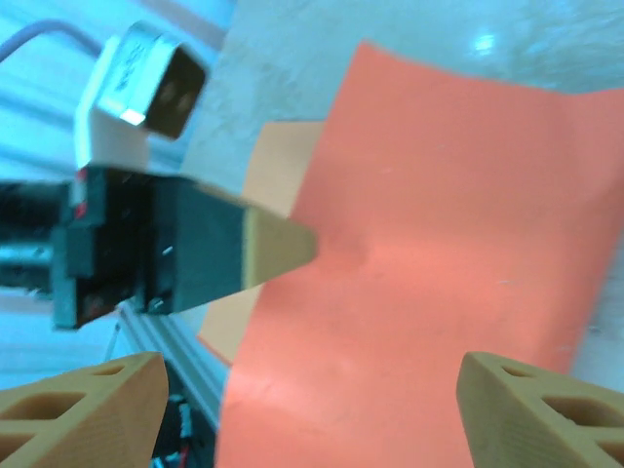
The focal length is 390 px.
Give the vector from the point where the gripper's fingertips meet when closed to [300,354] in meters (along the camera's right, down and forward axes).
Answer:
(-0.005, 0.027, 0.096)

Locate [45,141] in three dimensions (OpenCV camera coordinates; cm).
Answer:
(-38.7, -13.1, 55.7)

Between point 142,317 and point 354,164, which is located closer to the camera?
point 354,164

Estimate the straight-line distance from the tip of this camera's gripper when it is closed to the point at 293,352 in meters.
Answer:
0.100

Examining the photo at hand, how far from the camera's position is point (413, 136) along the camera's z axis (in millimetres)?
205

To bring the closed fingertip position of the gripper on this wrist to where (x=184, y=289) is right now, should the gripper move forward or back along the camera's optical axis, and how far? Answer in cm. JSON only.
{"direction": "forward", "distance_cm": 7.5}

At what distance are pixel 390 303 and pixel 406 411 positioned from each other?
5.1 centimetres

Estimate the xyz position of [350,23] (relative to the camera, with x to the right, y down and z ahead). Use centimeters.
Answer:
(4.3, -21.9, 40.3)

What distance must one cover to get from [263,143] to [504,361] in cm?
42.4

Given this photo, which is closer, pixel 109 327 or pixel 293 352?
pixel 293 352

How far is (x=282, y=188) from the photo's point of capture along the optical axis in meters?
0.428

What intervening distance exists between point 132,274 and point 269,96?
372 mm

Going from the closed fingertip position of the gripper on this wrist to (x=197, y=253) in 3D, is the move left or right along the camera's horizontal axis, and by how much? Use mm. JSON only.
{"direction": "left", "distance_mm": 50}

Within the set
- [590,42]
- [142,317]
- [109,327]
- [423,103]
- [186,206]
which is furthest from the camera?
[109,327]

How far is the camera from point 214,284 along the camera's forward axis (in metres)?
0.168

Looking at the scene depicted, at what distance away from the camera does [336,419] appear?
186mm

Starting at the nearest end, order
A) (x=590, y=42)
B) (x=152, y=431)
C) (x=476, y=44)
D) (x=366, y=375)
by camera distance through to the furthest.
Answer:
(x=152, y=431) → (x=366, y=375) → (x=590, y=42) → (x=476, y=44)

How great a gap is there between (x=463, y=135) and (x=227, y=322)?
0.336m

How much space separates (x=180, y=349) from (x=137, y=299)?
38.7cm

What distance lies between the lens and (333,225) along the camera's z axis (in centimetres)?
19.9

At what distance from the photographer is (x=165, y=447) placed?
16.80 inches

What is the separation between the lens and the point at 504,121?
19.5 cm

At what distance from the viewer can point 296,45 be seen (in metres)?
0.469

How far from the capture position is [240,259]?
6.53 inches

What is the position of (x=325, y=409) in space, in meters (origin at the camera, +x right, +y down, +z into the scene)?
(0.008, 0.087, 0.186)

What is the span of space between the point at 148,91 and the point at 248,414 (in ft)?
0.526

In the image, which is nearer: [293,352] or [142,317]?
[293,352]
